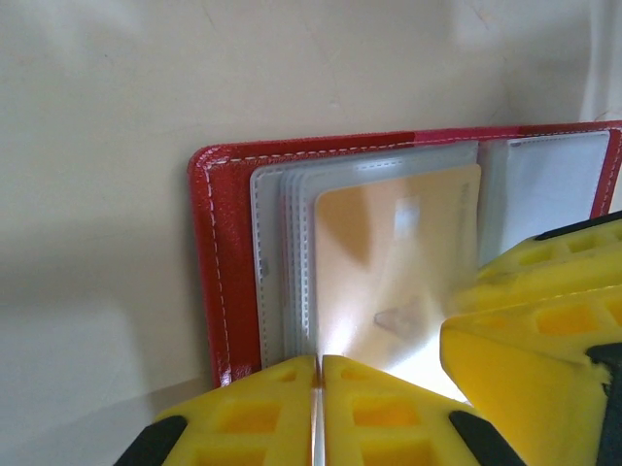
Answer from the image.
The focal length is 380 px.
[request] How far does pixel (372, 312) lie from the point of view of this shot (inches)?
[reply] around 3.8 in
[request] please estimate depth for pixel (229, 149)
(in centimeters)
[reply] around 7.3 cm
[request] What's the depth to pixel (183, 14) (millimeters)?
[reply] around 65 mm
